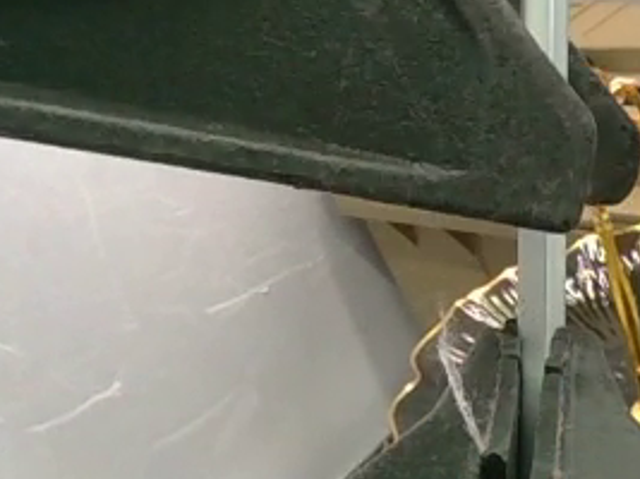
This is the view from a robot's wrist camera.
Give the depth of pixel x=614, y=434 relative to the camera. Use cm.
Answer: Roughly 9.7 cm.
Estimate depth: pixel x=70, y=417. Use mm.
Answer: About 687 mm from the camera.
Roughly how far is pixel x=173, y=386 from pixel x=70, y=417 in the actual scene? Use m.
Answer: Around 0.068 m, point to point.
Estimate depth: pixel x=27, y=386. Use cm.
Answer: Close to 66.8 cm.
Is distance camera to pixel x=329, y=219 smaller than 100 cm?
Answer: Yep.
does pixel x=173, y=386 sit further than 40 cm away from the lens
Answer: Yep.
